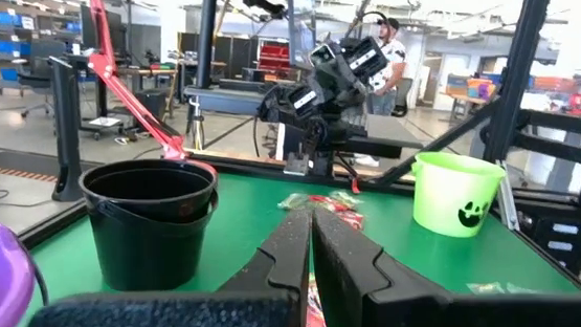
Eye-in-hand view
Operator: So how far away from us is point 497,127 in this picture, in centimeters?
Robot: 71.5 centimeters
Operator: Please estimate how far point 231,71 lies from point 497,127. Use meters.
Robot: 4.644 meters
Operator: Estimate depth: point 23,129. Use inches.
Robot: 158.9 inches
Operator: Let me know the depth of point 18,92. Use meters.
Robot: 5.502 meters
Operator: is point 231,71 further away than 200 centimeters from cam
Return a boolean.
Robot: true
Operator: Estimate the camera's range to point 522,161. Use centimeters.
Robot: 97.0 centimeters
